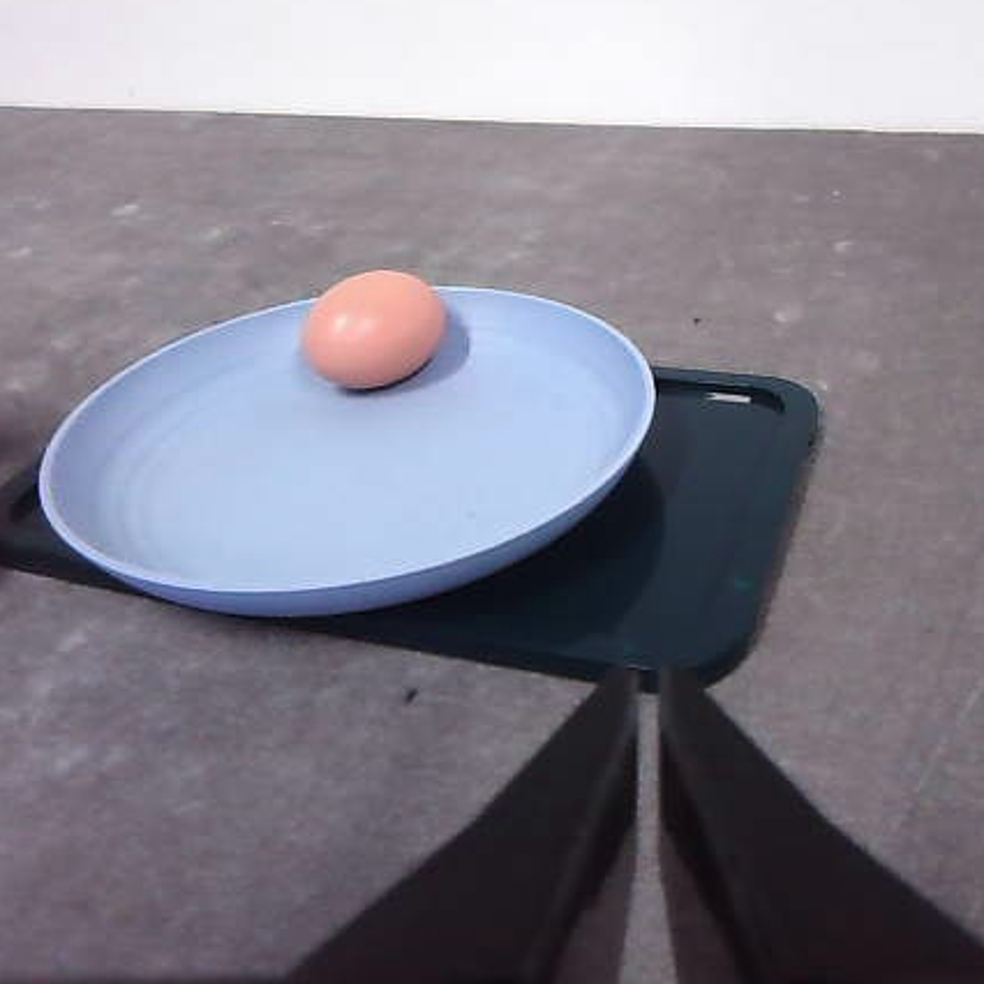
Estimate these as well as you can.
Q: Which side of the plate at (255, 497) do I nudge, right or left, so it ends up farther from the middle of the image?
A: right
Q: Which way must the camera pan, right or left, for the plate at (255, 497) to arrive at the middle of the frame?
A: left
